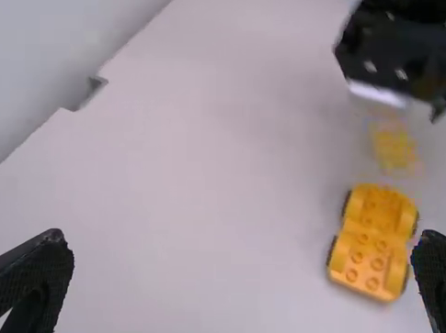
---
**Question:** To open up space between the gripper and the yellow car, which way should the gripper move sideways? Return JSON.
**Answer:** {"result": "left"}

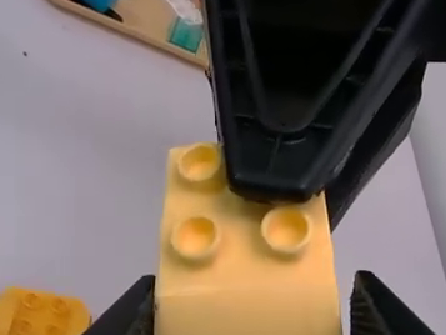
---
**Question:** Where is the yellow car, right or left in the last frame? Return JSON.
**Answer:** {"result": "left"}

